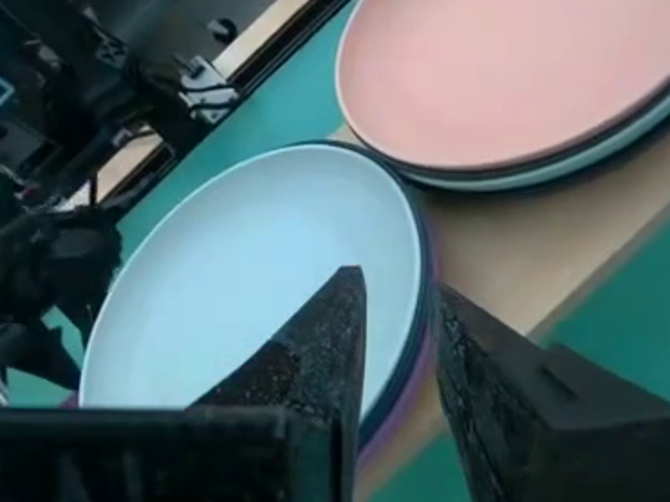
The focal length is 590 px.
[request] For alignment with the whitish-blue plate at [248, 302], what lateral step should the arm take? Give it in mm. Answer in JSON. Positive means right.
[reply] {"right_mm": -53}
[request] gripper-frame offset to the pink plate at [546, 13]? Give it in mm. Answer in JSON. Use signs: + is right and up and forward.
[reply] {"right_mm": 96, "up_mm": 35, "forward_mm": 205}
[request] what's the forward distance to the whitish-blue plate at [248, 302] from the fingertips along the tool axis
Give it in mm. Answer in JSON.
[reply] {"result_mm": 165}
